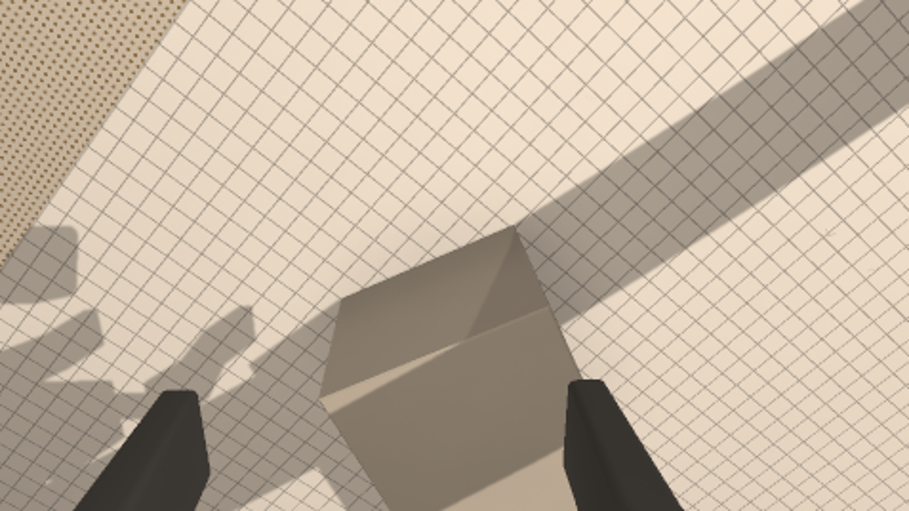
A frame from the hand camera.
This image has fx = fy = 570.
Relative to the gripper, how far over to the left or right is the box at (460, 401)? -> 0.9 inches right.
Is the gripper to the left of the point at (641, 245) in the image? (Y/N) -> Y.
How much farther forward along the approach axis is the box than the fingertips? -> 3.7 inches.
How far does the point at (357, 254) sit from the gripper fingertips? -> 6.9 inches.
